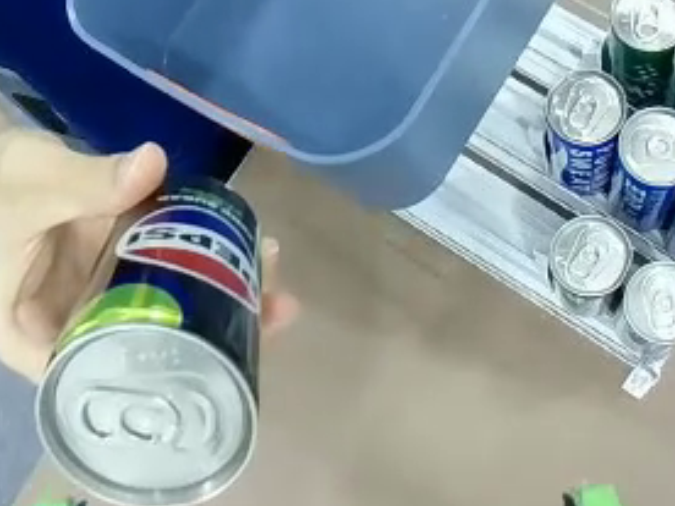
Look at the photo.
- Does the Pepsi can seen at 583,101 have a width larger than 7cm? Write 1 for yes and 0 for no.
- 0
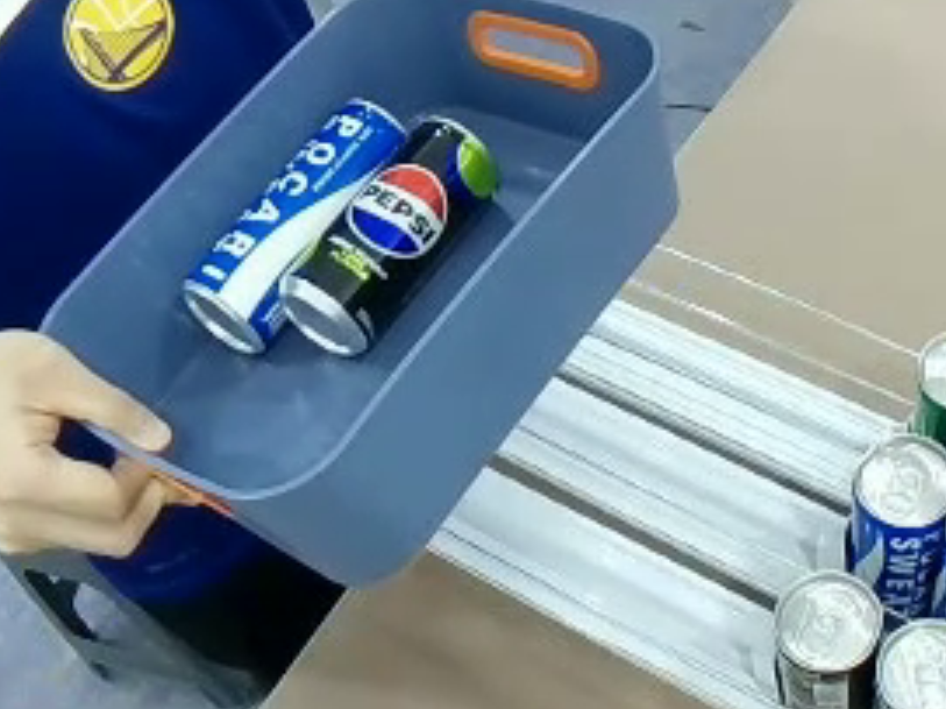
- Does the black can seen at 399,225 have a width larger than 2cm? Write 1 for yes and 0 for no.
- 1
